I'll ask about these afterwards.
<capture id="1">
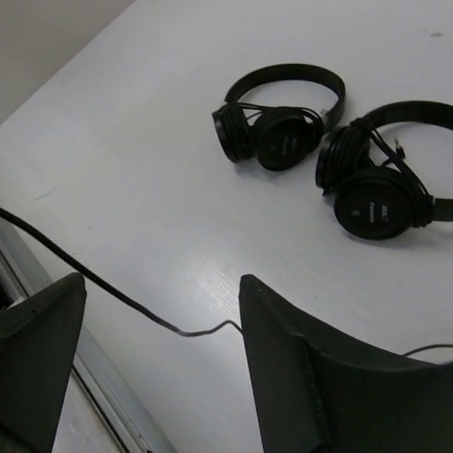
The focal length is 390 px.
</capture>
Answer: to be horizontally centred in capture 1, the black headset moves left.
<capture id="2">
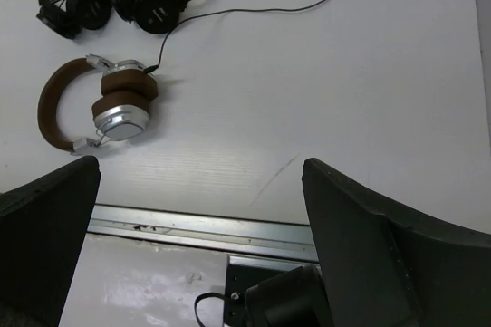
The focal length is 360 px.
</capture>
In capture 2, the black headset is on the left.
